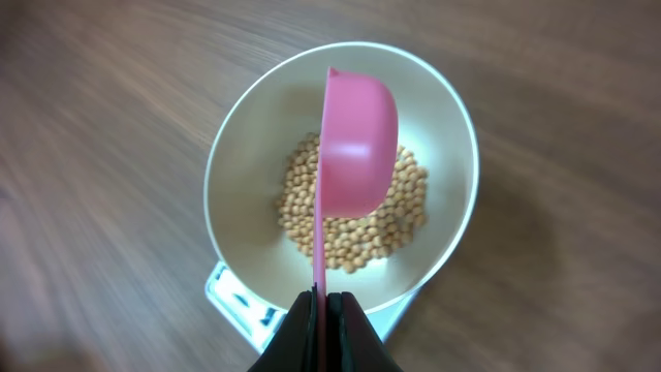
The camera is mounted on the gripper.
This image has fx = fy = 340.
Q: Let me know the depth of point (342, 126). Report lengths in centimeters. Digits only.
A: 13.5
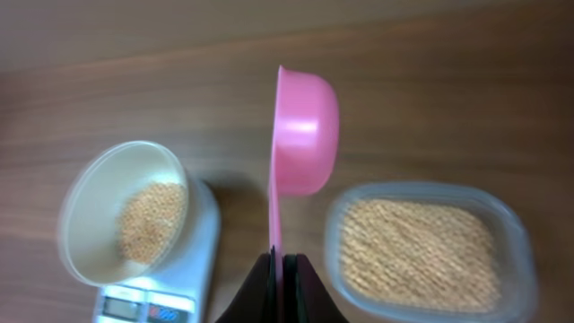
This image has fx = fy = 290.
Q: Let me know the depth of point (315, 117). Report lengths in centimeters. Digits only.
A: 13.4
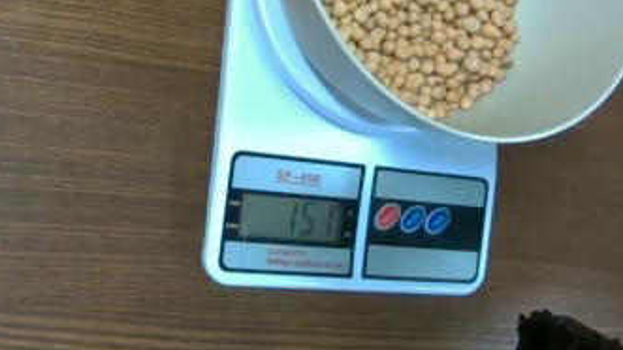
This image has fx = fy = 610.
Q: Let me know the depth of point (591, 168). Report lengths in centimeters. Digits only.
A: 38.8
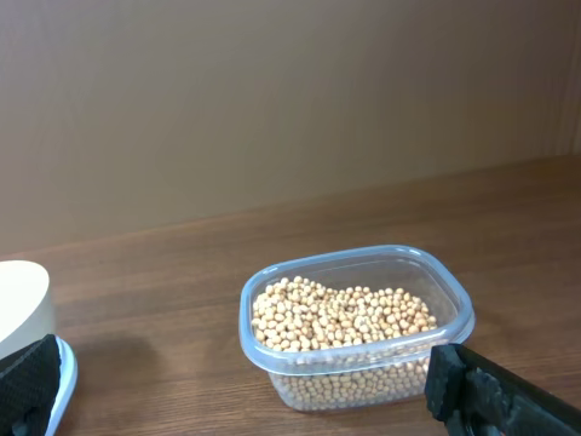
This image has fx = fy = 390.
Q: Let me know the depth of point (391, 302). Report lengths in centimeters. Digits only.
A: 33.8
